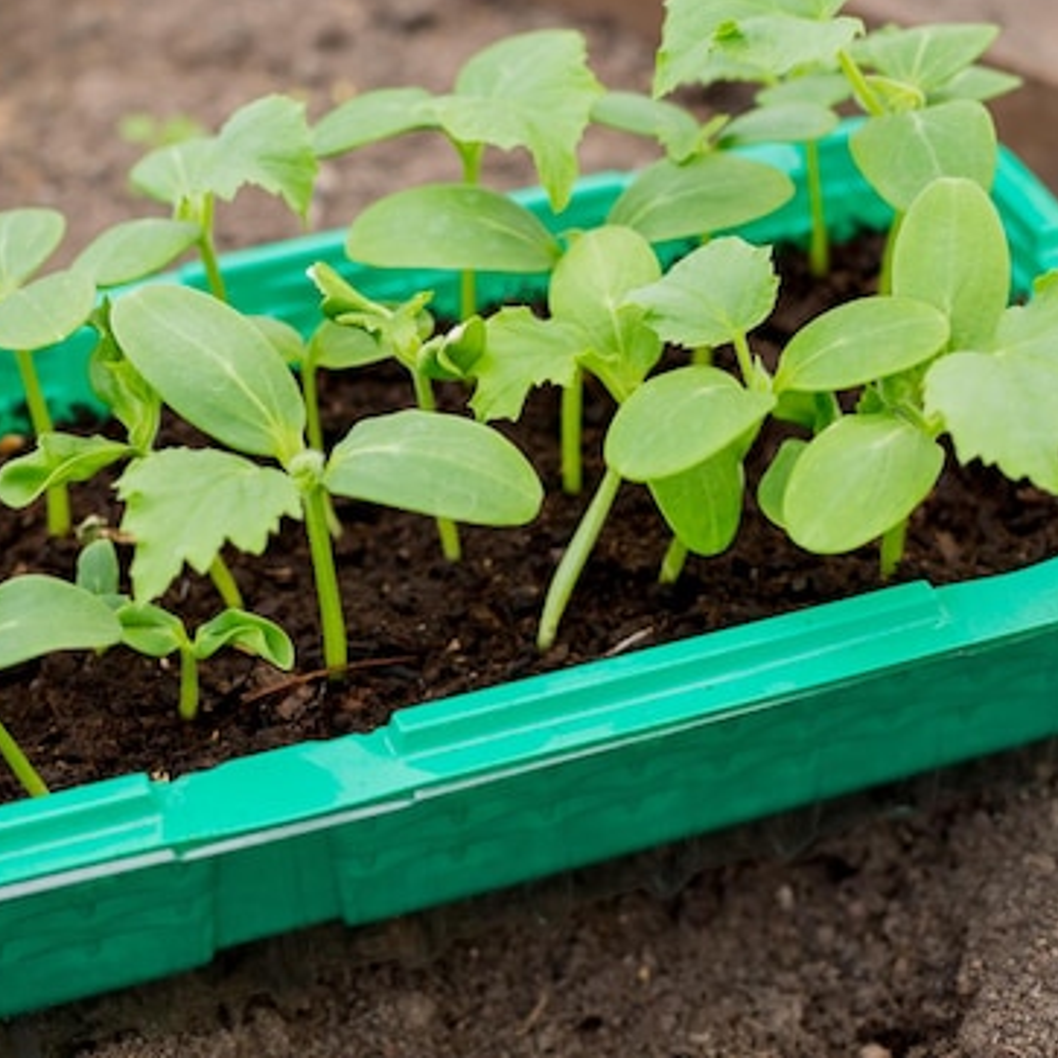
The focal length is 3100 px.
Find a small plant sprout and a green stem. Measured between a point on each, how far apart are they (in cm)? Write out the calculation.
Small plant sprout: pixel (295, 470), depth ≈ 57.4 cm
Green stem: pixel (327, 584), depth ≈ 60.9 cm
Gap across the image ≈ 2.3 cm
Depth gap = 60.9 − 57.4 = 3.5 cm
Straight-line distance = √(gap across the image² + depth gap²) = √(2.3² + 3.5²) = 4.2 cm
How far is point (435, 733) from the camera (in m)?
0.582
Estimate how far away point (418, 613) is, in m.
0.642
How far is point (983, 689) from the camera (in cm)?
63.7
